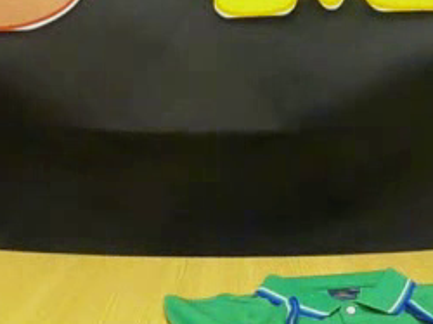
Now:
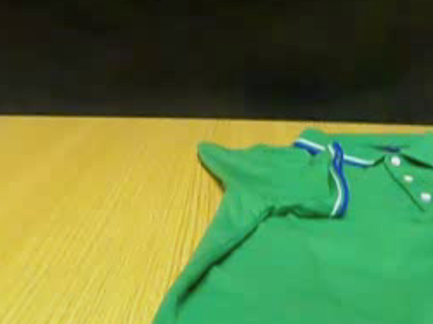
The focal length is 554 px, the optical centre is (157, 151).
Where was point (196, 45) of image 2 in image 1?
[168, 179]
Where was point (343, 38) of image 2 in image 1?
[311, 169]
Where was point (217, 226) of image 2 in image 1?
out of view
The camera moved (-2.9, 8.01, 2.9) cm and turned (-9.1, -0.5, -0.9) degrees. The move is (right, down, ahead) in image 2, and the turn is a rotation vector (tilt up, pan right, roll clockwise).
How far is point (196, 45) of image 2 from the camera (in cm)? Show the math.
Match in image 1: (168, 179)
Lens distortion: too large to triangulate
Depth by eye ≈ 70.5 cm
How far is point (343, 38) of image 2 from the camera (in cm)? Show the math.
Match in image 1: (311, 169)
Lens distortion: too large to triangulate
Depth by eye ≈ 65.9 cm
